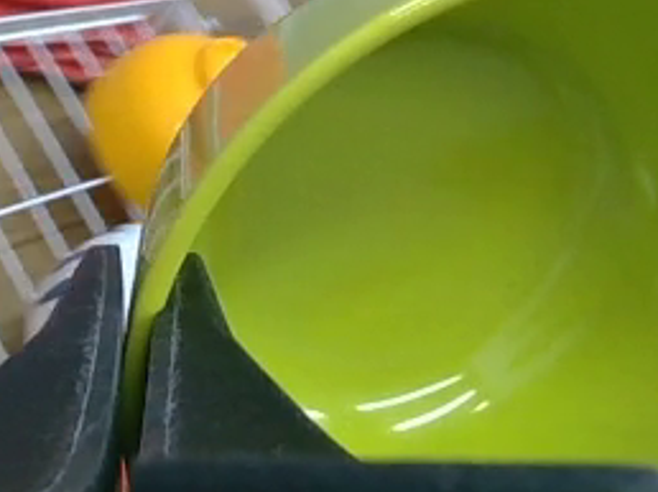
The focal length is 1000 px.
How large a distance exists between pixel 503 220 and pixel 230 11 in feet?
1.750

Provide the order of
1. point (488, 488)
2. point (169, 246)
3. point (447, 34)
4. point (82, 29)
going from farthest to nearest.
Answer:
point (82, 29) → point (447, 34) → point (169, 246) → point (488, 488)

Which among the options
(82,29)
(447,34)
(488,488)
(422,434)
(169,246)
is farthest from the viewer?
(82,29)

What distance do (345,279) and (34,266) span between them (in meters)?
0.312

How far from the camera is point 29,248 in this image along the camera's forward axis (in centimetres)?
46.4

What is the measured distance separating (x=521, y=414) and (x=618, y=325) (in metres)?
0.023

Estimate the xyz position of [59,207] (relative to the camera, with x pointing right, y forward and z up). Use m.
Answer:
(-0.135, 0.491, 0.019)

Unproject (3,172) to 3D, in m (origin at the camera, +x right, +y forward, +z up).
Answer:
(-0.161, 0.477, 0.036)

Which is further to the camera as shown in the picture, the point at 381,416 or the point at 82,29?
the point at 82,29

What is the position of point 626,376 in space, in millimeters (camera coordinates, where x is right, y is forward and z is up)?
(51, 183, -22)

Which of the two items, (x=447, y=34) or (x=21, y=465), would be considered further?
(x=447, y=34)

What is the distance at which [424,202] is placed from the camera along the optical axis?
183 millimetres

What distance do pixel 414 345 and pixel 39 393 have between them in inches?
4.30

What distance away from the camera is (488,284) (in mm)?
191

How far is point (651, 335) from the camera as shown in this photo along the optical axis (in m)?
0.182

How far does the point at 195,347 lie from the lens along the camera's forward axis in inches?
4.09

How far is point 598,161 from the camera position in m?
0.181

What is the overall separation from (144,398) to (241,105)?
0.039 m

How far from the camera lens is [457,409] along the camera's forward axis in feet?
0.626

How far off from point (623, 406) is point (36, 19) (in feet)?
1.202

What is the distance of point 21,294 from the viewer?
17.68 inches

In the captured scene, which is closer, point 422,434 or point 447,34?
point 447,34

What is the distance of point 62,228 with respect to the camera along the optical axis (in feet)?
1.593
